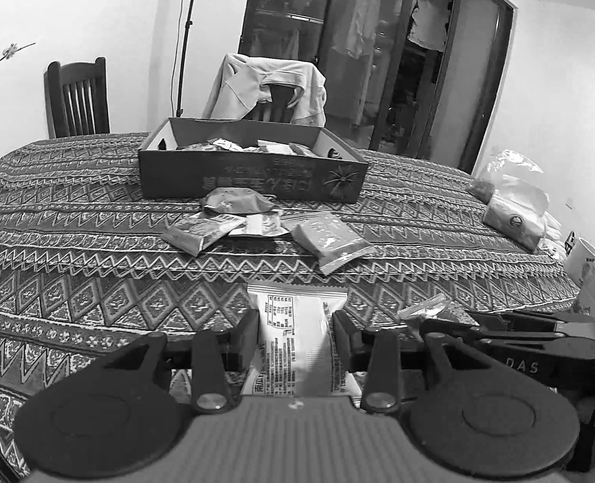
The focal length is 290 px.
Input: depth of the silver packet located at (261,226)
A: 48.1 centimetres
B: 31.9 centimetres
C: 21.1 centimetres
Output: B
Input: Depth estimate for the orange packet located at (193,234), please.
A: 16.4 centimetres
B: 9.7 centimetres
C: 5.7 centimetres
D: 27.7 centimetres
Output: D
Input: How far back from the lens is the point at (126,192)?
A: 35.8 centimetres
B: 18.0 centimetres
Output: A
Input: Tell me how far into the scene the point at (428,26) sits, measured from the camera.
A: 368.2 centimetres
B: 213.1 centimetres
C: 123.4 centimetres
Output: B
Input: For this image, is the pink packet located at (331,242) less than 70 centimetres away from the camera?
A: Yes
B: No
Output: A
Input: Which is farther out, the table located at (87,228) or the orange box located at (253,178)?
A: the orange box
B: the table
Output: A
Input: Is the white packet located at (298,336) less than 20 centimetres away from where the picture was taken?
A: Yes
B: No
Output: A
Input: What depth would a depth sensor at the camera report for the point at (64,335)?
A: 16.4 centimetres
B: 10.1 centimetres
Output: A
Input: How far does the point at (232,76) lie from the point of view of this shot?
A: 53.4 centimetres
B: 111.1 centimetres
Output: B
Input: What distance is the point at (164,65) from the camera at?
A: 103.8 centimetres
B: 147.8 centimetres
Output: B
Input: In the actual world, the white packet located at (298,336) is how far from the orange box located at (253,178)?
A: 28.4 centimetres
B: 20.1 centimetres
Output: A
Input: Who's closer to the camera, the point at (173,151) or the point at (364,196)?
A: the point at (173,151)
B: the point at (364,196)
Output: A
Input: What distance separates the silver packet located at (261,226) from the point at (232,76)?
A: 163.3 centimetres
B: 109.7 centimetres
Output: B
